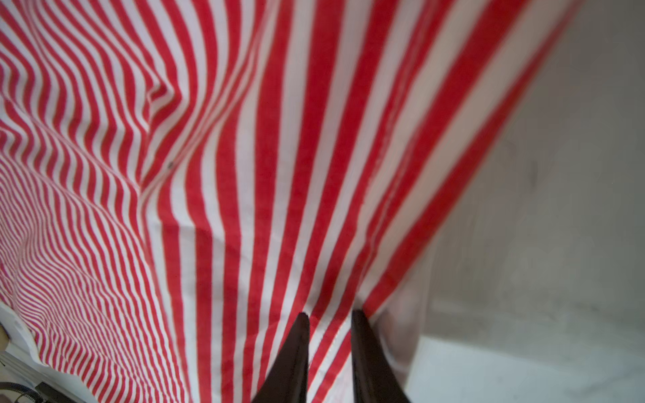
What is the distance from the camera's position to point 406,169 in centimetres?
6.8

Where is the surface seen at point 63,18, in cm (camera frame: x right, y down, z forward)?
(-10.7, -6.7, 9.0)

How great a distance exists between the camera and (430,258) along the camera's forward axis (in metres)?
0.07

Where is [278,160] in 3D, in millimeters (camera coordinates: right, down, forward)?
(-18, -12, 82)

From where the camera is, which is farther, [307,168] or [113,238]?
[113,238]

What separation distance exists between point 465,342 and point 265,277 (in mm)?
85

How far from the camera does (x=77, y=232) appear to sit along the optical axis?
0.505 feet

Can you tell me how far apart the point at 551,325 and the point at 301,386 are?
0.08 metres

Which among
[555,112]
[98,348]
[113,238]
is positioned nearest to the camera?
[555,112]

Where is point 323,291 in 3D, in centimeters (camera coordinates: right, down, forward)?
(-0.3, 3.8, 9.6)

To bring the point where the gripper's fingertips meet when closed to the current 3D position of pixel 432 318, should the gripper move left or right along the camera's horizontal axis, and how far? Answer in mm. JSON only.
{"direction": "right", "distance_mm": 39}

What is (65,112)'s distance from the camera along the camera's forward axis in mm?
116

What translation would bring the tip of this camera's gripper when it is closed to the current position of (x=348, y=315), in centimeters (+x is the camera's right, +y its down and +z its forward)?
(0.9, -0.3, 0.1)

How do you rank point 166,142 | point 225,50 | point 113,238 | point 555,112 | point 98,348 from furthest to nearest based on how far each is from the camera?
point 98,348 > point 113,238 > point 166,142 > point 225,50 > point 555,112

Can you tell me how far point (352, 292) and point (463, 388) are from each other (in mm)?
58

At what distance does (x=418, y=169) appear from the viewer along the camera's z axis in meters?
0.07

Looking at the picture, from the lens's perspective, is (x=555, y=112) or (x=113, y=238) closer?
(x=555, y=112)

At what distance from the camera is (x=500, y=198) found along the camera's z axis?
0.202ft

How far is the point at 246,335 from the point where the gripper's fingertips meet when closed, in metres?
0.06

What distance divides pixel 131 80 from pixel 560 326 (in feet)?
0.59

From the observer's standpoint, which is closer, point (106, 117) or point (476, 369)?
point (476, 369)

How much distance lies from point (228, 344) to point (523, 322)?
0.15 meters

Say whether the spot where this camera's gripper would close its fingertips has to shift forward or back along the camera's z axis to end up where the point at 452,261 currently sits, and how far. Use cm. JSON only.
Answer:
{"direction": "back", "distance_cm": 2.1}

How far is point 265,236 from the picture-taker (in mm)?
97

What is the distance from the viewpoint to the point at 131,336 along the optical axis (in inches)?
7.45

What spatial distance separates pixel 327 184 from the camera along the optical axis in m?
0.08

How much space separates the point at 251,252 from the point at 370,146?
0.229 ft
